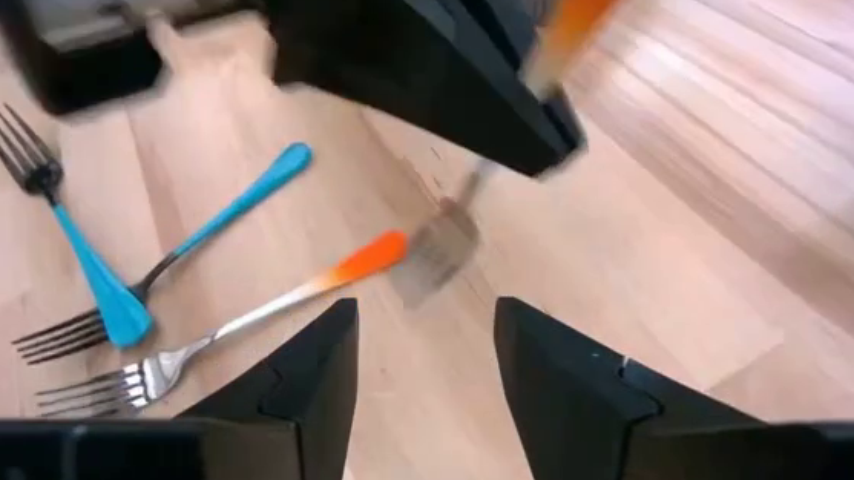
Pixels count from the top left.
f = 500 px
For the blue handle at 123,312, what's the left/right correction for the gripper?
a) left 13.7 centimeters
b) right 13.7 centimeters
a) left 13.7 centimeters
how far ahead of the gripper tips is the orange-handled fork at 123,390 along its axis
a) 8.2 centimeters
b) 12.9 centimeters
a) 8.2 centimeters
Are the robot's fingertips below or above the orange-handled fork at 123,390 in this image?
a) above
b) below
a) above
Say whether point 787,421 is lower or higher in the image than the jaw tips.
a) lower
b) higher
a) lower
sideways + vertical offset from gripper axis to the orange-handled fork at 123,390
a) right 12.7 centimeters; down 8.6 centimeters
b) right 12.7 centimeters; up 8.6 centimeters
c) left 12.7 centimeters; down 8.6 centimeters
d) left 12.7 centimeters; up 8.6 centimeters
c) left 12.7 centimeters; down 8.6 centimeters
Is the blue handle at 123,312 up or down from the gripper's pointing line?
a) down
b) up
a) down
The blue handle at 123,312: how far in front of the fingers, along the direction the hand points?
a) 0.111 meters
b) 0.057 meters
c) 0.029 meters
a) 0.111 meters
